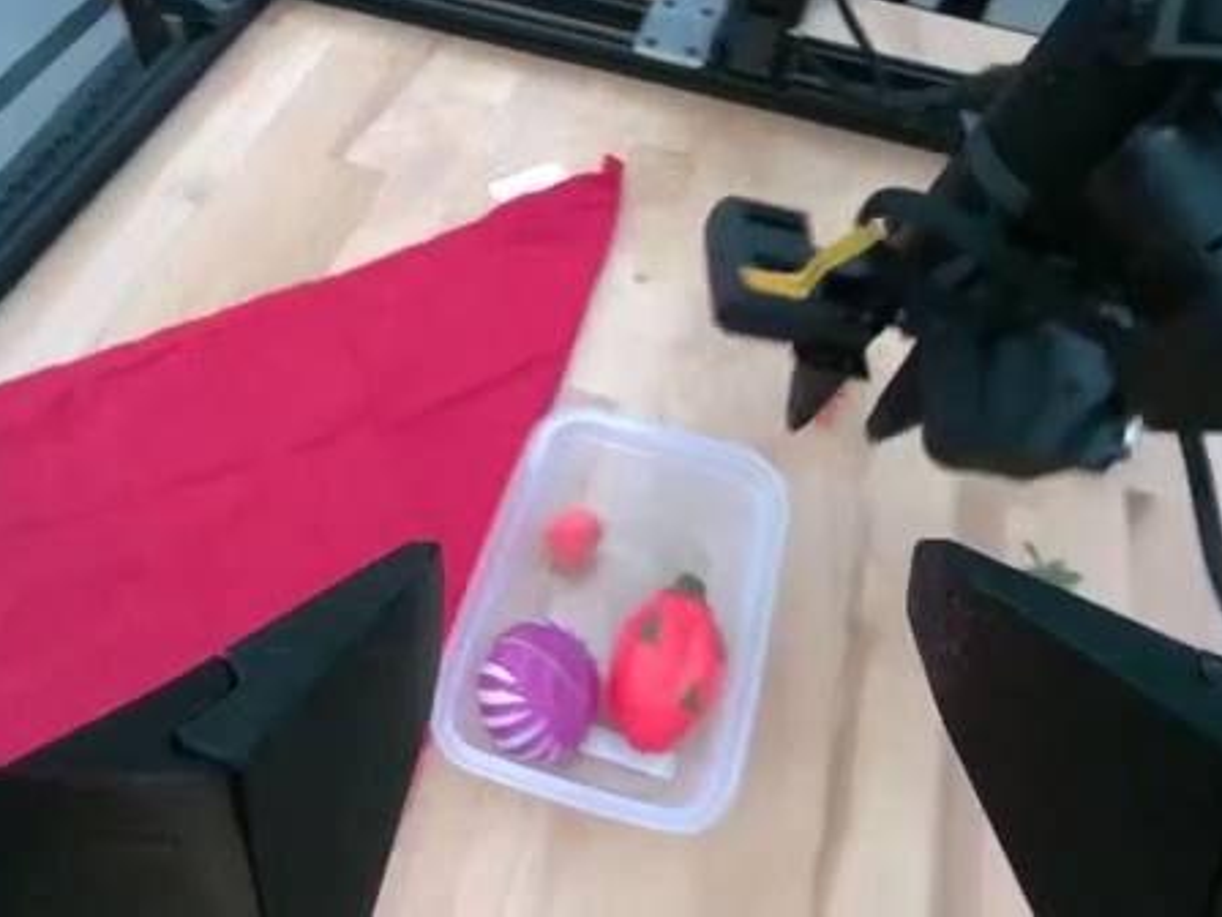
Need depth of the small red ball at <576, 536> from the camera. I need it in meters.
The small red ball at <576, 536> sits about 0.42 m away.

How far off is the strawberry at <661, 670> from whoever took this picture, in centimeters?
36 cm from the camera.

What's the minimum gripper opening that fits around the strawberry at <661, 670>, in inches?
It's about 2 in across.

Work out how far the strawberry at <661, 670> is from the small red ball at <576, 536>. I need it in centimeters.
Estimated: 9 cm.

